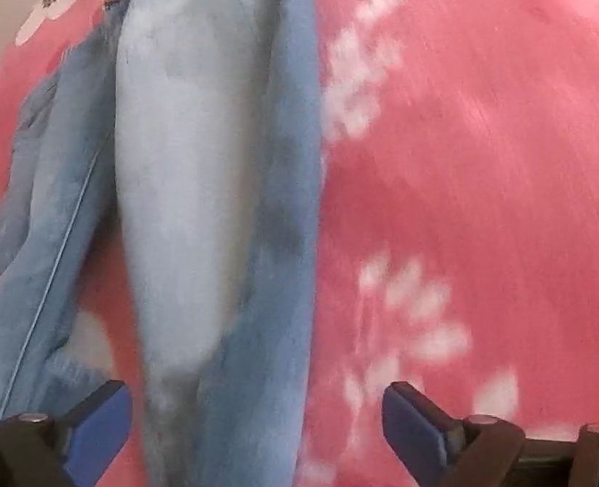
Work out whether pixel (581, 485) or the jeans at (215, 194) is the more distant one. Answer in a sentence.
Looking at pixel (581, 485) and the jeans at (215, 194), the one further back is the jeans at (215, 194).

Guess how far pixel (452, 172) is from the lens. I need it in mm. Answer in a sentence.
The z-distance from the camera to pixel (452, 172) is 215mm.

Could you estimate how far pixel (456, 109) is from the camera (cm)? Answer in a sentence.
From the lens, pixel (456, 109) is about 22.4cm away.

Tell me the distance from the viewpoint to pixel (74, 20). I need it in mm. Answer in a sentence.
The estimated depth of pixel (74, 20) from the camera is 550mm.

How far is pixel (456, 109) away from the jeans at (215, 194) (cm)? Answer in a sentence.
The vector from pixel (456, 109) to the jeans at (215, 194) has a length of 12.6cm.

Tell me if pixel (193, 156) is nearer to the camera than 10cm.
No

